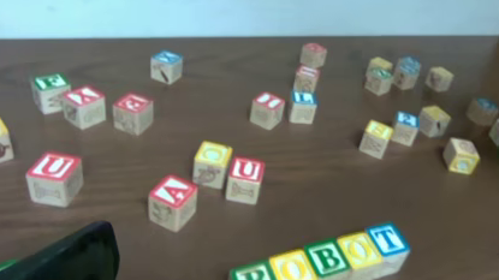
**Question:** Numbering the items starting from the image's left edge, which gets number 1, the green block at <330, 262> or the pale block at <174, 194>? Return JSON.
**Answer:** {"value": "the pale block"}

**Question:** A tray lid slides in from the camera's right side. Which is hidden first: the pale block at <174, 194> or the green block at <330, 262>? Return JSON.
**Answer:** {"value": "the green block"}

